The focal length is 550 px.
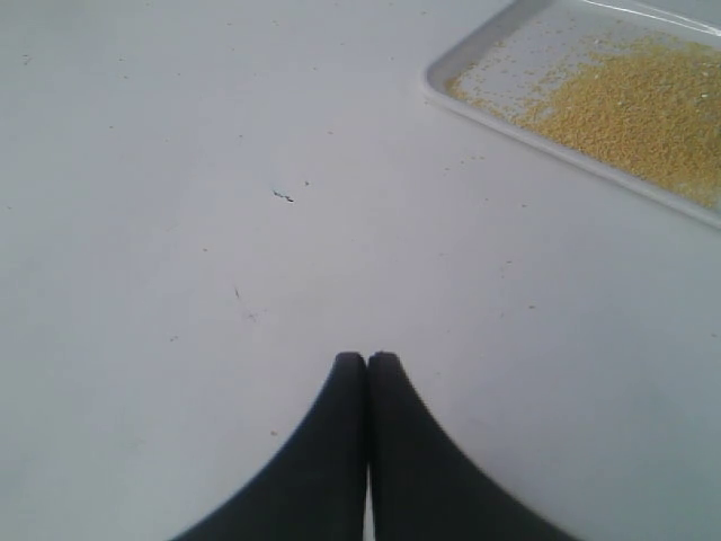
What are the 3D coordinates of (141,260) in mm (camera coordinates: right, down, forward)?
(-111, 8, 285)

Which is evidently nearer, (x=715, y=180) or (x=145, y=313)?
(x=145, y=313)

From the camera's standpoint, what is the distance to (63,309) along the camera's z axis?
267 millimetres

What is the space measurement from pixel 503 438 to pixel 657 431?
61 mm

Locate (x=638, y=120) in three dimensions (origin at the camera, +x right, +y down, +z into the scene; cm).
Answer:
(17.1, -7.7, 34.2)

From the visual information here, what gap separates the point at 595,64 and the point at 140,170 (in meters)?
0.306

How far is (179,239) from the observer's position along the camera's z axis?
0.962ft

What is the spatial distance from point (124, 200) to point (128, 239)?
0.032 metres

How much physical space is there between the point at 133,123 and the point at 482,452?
0.290 metres

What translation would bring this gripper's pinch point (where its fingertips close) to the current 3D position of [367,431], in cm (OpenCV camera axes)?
(0.0, -0.1, -2.7)

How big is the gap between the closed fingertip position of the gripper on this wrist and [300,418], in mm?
118

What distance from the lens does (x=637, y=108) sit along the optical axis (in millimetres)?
348

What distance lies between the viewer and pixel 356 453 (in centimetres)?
8.0

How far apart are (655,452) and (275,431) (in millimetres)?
147

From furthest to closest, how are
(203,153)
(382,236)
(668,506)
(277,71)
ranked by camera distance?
(277,71), (203,153), (382,236), (668,506)

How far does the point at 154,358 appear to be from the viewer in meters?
0.247

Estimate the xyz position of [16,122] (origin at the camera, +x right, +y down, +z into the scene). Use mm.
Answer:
(-224, -81, 367)

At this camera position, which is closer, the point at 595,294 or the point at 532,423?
the point at 532,423

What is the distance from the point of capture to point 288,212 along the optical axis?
30.4cm

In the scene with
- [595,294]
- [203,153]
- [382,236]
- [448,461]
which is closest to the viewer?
[448,461]

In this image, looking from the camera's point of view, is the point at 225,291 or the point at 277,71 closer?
the point at 225,291

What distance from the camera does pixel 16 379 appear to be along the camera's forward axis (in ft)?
0.799

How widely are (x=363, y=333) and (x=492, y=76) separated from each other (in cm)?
22.1

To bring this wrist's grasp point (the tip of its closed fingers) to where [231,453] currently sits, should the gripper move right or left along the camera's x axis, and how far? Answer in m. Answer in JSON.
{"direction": "left", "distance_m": 0.052}

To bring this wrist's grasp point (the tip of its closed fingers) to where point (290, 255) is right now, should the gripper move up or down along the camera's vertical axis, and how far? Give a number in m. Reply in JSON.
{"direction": "up", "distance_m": 0.027}

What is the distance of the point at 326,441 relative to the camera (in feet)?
0.267

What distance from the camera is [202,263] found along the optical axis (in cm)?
28.2
